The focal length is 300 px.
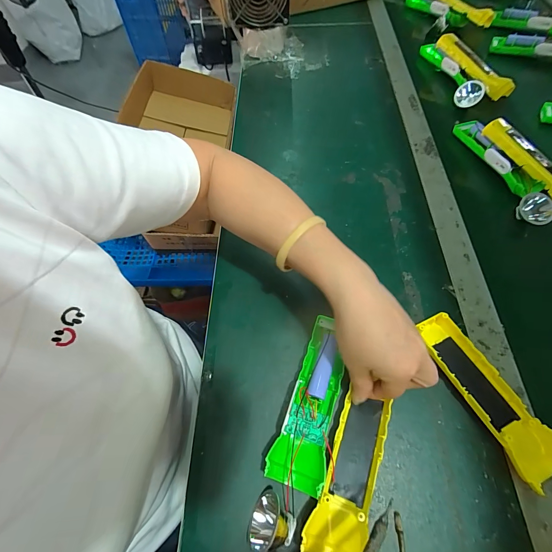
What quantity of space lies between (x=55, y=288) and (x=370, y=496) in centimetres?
29.0

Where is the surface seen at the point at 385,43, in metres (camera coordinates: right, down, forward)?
(0.236, -0.502, 0.639)

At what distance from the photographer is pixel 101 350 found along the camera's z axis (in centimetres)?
20.3

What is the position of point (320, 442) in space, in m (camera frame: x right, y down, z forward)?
(0.040, 0.151, 0.268)

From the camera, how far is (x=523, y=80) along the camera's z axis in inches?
25.29

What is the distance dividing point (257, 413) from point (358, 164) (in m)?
0.388

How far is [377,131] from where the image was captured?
1.669 ft

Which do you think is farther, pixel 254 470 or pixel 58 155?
pixel 254 470

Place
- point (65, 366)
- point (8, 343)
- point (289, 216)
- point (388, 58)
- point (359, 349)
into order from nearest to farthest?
point (8, 343), point (65, 366), point (359, 349), point (289, 216), point (388, 58)

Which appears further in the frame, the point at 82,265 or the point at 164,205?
the point at 164,205

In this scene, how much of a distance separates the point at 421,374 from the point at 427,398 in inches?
2.63

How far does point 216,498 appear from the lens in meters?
0.270

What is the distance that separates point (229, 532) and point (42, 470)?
0.169 metres

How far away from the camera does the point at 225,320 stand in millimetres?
355

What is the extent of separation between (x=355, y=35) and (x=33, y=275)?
2.621 feet

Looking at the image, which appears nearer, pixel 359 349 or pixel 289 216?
pixel 359 349

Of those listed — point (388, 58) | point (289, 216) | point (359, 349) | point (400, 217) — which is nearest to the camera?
point (359, 349)

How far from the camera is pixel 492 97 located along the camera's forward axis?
0.531 metres

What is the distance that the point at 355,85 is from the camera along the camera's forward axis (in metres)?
0.577

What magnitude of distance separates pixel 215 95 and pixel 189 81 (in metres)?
0.066

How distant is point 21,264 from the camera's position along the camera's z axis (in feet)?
0.543

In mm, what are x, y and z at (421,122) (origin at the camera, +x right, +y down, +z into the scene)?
(252, -266, 513)

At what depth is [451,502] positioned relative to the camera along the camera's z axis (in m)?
0.263
